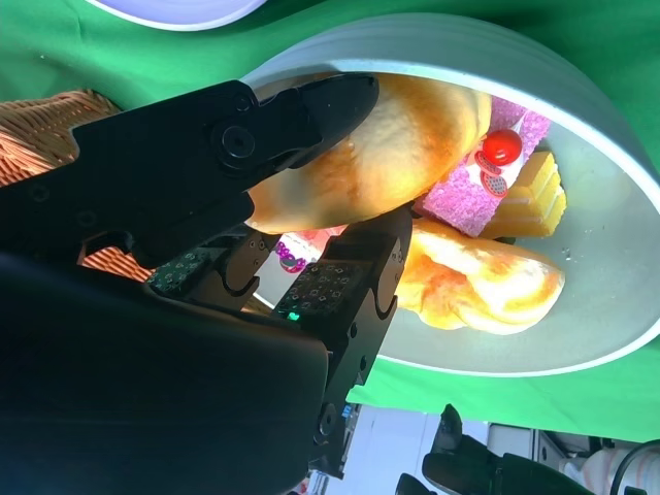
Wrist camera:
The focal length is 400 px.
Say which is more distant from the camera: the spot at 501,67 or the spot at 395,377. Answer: The spot at 395,377
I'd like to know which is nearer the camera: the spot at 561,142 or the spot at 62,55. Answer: The spot at 561,142
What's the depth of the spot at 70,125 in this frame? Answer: 25.2 centimeters
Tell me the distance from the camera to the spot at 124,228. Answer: 6.5 centimeters
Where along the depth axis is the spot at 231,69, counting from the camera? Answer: 21.7 centimeters
